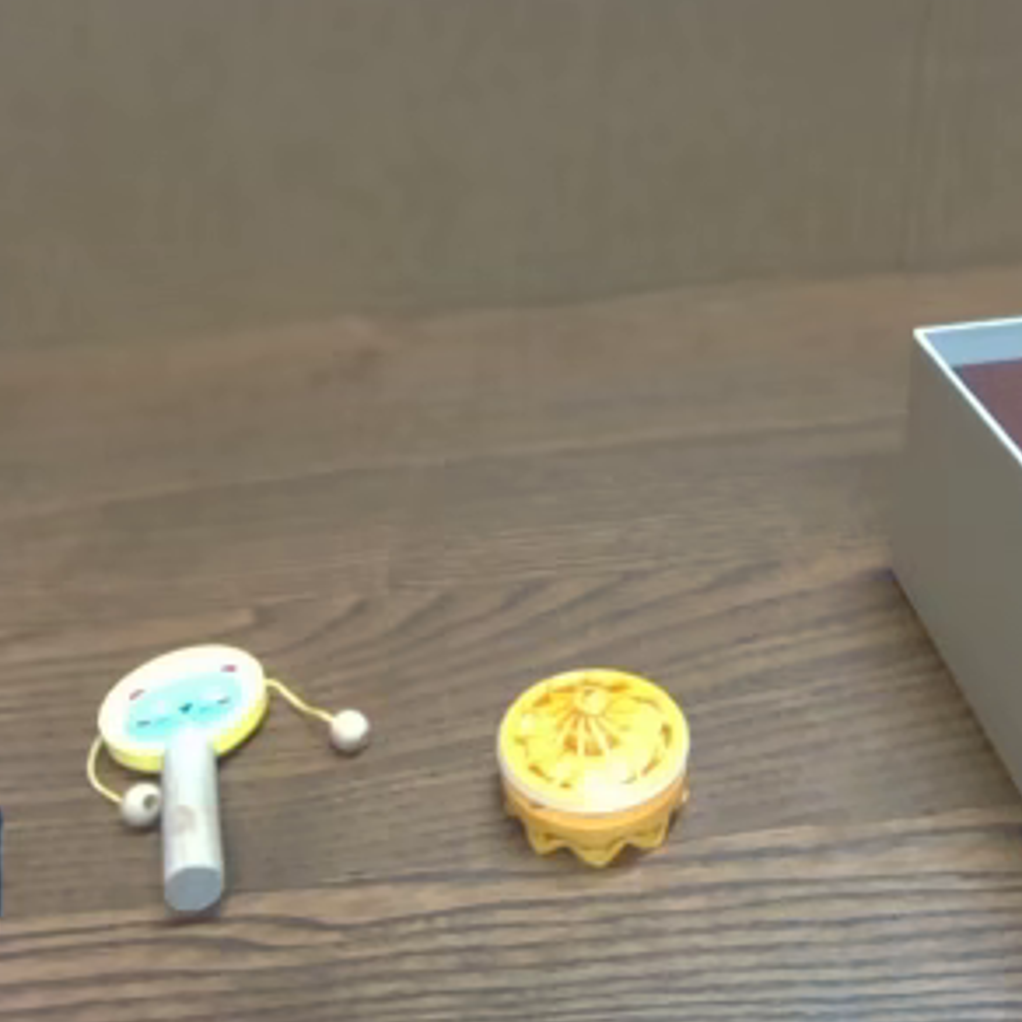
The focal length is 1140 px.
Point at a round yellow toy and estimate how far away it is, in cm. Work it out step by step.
Position in the image: (593, 743)
Edge pixels: (593, 670), (593, 866)
Size in the image = 866 − 670 = 196 px
Actual size ≈ 5.4 cm
Distance = focal length × actual size ÷ size in the image = 1140 × 5.4 ÷ 196 = 31.4 cm
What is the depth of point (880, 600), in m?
0.38
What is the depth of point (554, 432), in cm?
49.5
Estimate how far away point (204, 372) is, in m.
0.57
